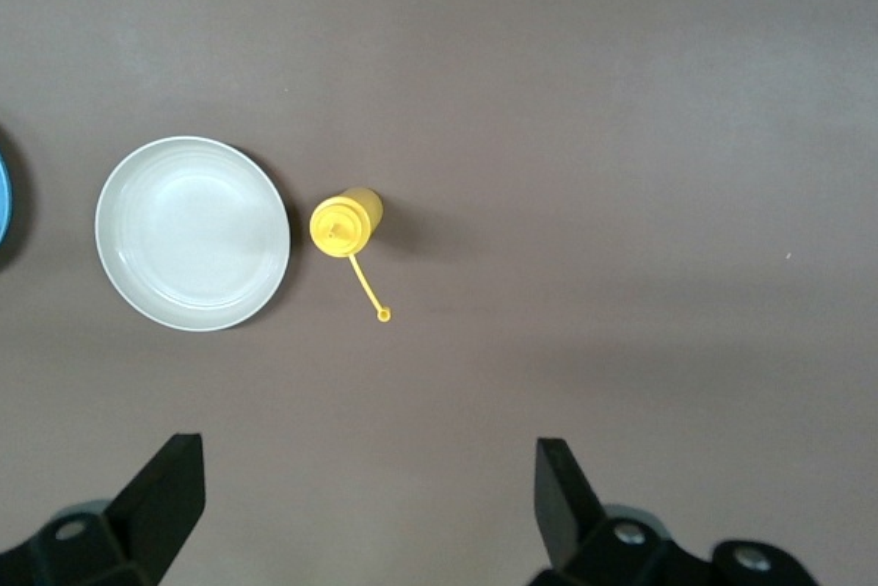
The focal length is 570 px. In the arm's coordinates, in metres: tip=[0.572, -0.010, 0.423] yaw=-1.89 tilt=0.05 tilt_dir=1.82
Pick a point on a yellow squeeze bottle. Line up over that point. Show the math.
Yellow squeeze bottle: at (344, 219)
Spot straight below the gripper: (415, 241)
Offset right in the picture: about -0.049 m
Offset up in the picture: about 0.040 m
Picture right, in the arm's axes = (cos(yaw), sin(yaw)) = (cos(-1.89), sin(-1.89)) = (-0.314, -0.949)
Picture up, in the arm's axes = (-sin(yaw), cos(yaw)) = (0.949, -0.314)
Move = offset right * picture right + offset up * picture up = -0.049 * (-0.314, -0.949) + 0.040 * (0.949, -0.314) = (0.053, 0.034) m
New position = tip + move = (0.572, -0.010) + (0.053, 0.034) = (0.625, 0.024) m
Distance to move = sqrt(0.053^2 + 0.034^2) = 0.063 m
Already lined up (within 0.02 m)? 0.063 >= 0.02, so no
